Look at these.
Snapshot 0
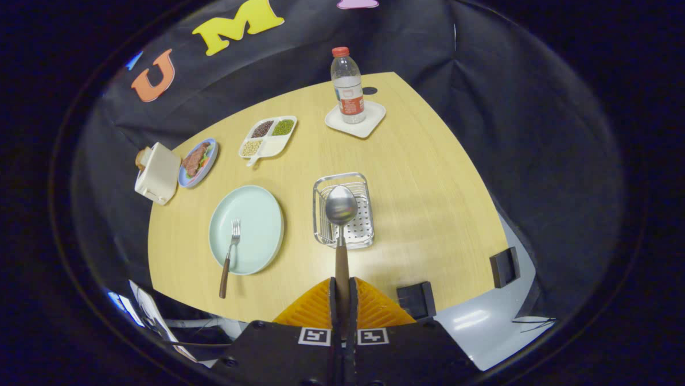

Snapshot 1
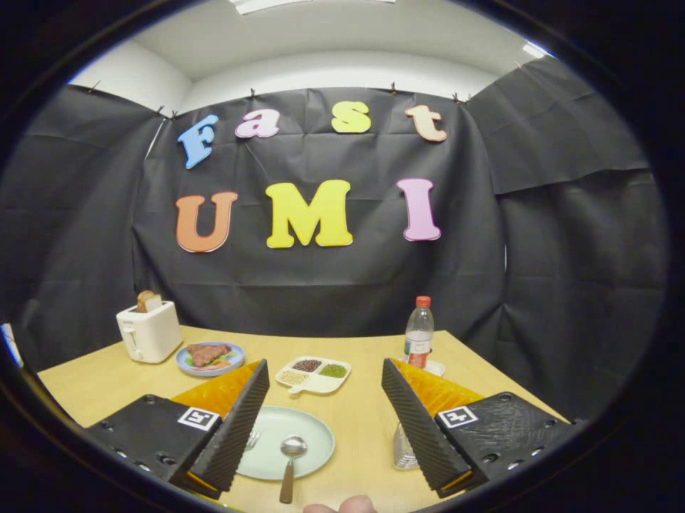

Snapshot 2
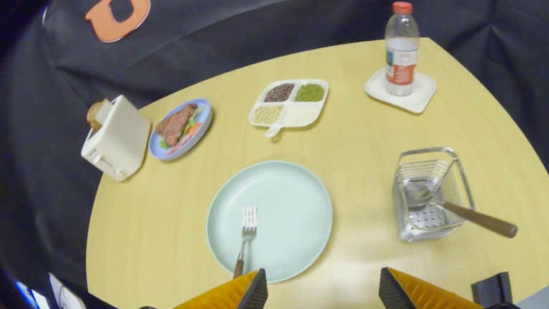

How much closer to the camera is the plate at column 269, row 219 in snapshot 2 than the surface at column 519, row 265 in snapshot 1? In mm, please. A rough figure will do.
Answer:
459 millimeters
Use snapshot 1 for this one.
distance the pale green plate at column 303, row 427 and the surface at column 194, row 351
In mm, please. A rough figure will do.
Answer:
approximately 400 millimeters
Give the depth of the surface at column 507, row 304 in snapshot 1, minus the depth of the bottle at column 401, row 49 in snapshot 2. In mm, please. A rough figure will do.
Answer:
518 millimeters
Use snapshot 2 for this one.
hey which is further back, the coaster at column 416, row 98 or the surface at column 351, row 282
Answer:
the coaster at column 416, row 98
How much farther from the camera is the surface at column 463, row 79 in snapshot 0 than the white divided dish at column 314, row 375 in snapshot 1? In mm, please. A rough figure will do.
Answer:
94 millimeters
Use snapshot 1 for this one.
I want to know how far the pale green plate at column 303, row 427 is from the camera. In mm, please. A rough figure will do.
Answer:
approximately 268 millimeters
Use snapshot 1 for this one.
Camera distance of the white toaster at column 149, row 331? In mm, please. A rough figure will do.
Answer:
approximately 393 millimeters
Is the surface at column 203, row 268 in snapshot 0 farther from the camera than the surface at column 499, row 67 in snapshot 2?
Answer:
no
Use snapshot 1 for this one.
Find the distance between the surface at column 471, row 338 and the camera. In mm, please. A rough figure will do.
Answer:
approximately 895 millimeters
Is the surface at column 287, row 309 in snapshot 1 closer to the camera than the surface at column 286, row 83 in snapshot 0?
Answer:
no
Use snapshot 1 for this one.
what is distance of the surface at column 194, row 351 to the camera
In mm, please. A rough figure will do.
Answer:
approximately 476 millimeters
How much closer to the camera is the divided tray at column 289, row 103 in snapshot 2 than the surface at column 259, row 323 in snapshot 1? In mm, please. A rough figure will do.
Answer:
403 millimeters
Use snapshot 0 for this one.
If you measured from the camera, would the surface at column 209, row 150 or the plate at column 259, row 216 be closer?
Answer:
the plate at column 259, row 216
